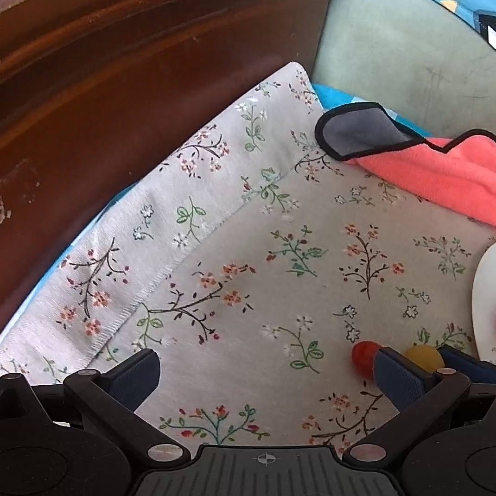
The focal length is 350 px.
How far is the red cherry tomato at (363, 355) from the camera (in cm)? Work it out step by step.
Physical size ≈ 2.0 cm
Endpoints: (359, 373), (368, 340)
Apparent size = √((368 - 359)² + (373 - 340)²) = 34 px
Distance = focal length · physical size / apparent size = 350 · 2.0 / 34 = 20.6 cm
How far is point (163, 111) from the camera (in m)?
0.20
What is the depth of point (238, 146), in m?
0.25
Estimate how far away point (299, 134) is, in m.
0.30
